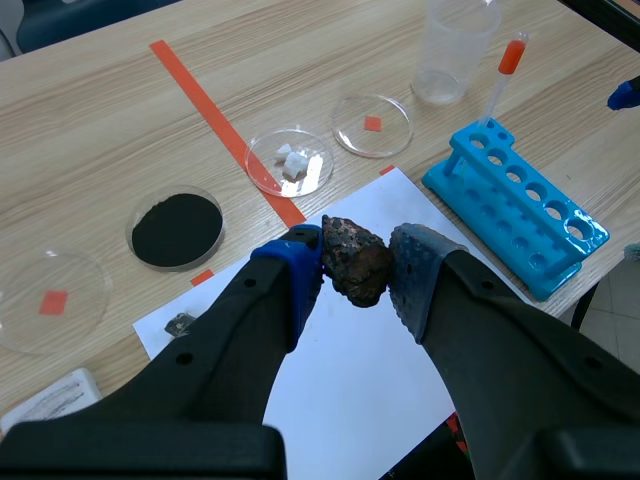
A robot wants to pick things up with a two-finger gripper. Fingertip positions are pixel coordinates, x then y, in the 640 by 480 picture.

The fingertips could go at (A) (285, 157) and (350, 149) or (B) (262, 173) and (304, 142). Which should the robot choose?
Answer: B

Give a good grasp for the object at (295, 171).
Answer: [[275, 177], [305, 151]]

